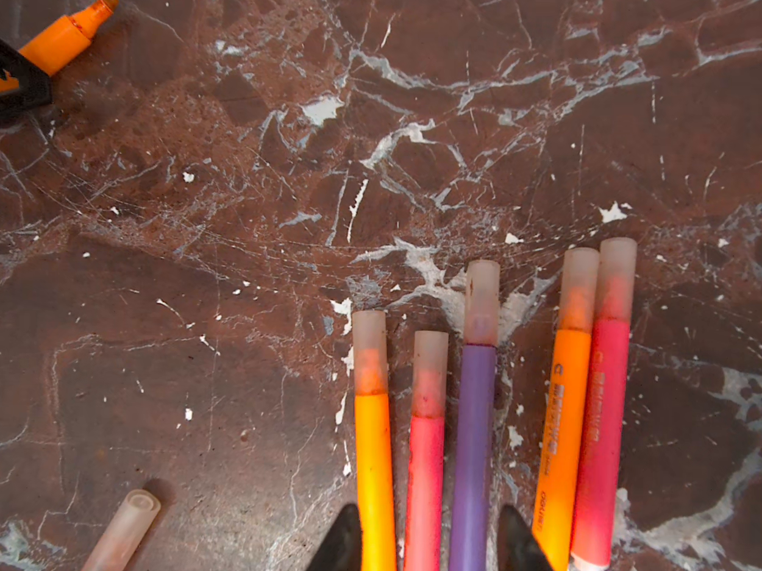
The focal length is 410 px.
**After a quarter turn clockwise, is the orange pen at 66,37 above or below the translucent pink pen cap at 619,250?**
above

**If an outpainting tool extended the scene outward past the translucent pink pen cap at 619,250, away from the orange pen at 66,37, which border would grow, right or left?**
right

